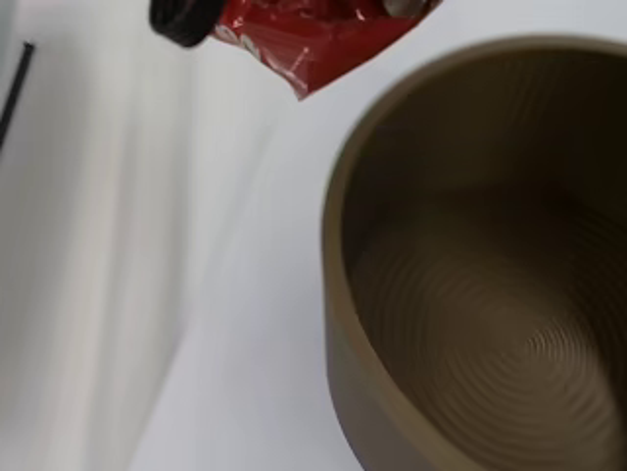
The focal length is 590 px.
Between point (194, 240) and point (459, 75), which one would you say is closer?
point (459, 75)

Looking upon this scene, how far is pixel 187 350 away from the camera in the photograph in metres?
0.32

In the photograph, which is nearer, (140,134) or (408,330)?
(408,330)

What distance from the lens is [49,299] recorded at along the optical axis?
0.34 metres

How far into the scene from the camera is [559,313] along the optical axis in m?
0.27

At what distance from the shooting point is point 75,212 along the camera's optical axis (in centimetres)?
36.3

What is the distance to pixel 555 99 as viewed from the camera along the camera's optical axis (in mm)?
225

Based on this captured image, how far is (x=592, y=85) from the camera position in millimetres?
215

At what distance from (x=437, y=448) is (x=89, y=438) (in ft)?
0.71

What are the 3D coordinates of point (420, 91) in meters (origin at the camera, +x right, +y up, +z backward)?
(0.036, 0.049, -0.204)

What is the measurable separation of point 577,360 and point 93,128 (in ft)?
1.04

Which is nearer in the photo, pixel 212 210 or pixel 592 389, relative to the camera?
pixel 592 389

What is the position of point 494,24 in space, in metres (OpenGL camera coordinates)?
(0.129, 0.153, -0.434)

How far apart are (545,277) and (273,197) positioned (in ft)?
0.55

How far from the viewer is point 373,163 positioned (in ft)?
0.70

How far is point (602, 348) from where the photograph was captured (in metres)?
0.26

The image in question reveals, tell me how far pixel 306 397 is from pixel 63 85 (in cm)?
27.0

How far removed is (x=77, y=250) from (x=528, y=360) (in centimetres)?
25.4

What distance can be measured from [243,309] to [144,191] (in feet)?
0.34

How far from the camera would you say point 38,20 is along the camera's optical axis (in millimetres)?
439

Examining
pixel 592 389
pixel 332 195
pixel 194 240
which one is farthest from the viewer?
pixel 194 240

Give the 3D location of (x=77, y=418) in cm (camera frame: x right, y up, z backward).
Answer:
(-12.2, -9.4, -30.7)

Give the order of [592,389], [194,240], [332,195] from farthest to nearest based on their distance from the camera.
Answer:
[194,240], [592,389], [332,195]
